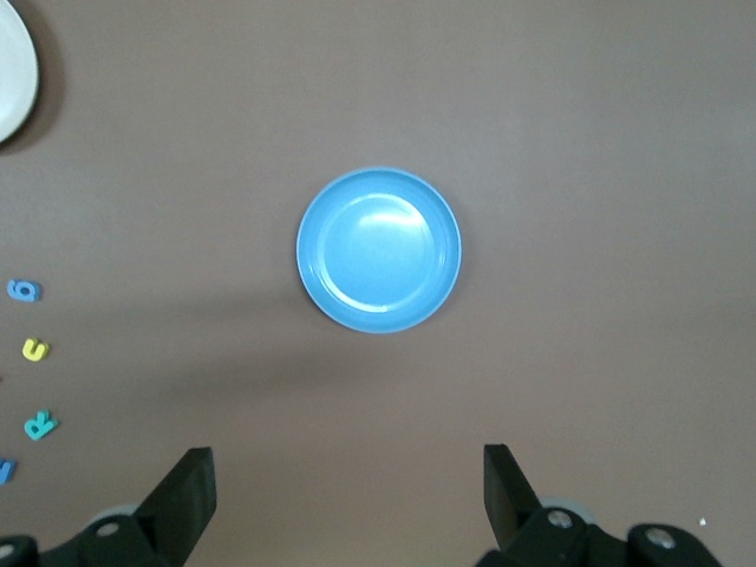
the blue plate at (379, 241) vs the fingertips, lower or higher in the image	higher
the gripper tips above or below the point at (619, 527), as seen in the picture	above
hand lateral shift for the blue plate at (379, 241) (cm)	right: 1.4
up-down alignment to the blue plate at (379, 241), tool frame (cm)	up: 6.7
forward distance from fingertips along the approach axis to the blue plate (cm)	41.3
